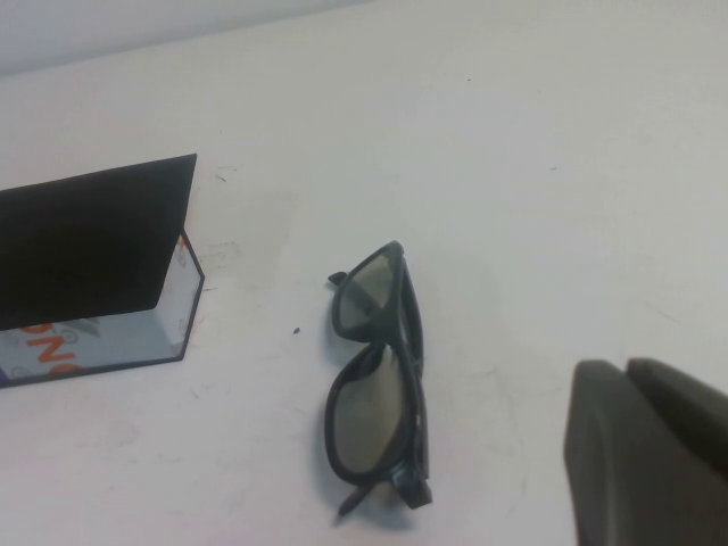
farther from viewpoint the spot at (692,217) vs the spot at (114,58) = The spot at (114,58).
